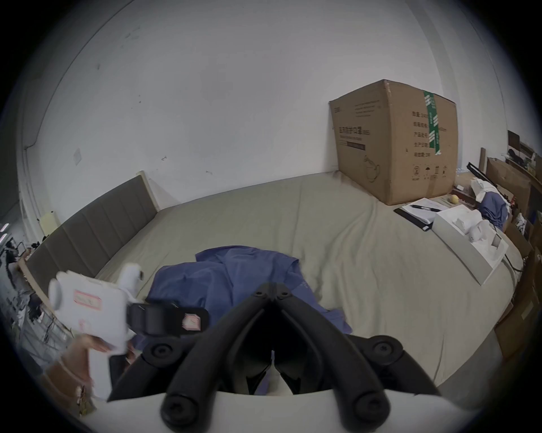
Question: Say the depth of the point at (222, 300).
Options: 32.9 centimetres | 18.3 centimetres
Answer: 32.9 centimetres

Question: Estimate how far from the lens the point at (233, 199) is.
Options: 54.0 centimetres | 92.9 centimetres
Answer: 92.9 centimetres

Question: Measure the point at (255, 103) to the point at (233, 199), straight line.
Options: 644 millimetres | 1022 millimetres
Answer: 644 millimetres

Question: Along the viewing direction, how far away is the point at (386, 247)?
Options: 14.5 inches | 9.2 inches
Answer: 14.5 inches

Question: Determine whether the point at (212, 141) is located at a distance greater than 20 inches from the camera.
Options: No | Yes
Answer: Yes

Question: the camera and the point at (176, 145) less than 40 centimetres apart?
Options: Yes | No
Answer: No

